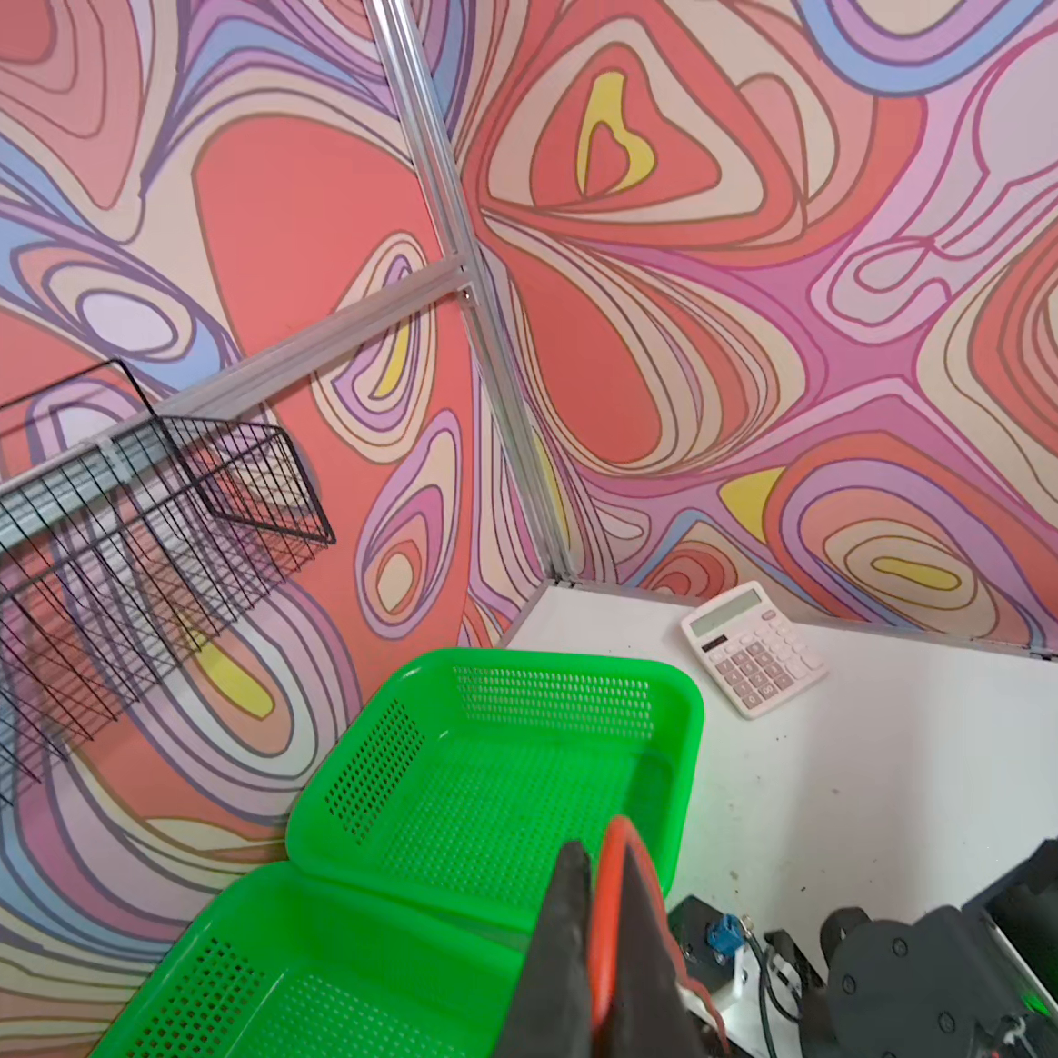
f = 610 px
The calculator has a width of 11.5 cm.
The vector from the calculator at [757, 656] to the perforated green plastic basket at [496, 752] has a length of 32.4 cm.
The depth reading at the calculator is 71.8 cm.
